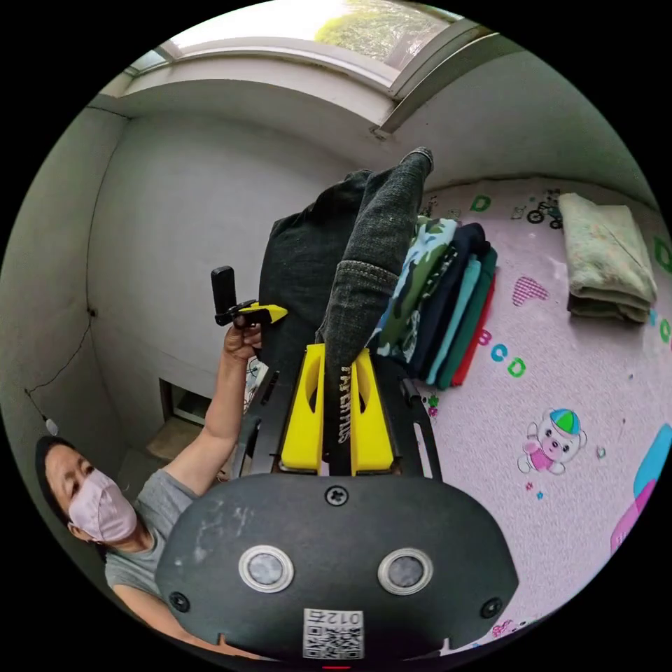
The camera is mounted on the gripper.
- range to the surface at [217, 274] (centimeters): 26.5
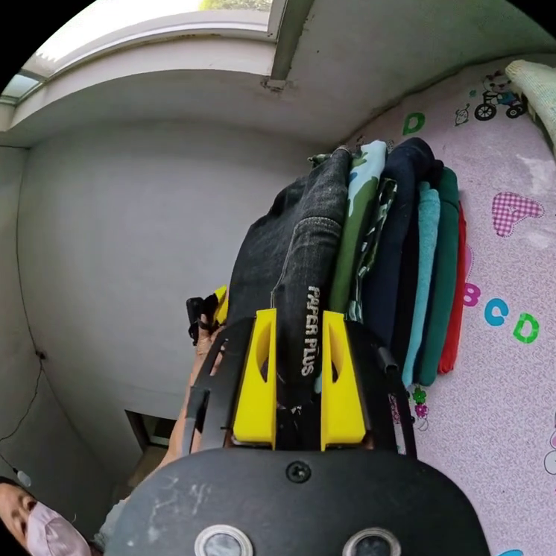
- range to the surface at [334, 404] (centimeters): 6.1
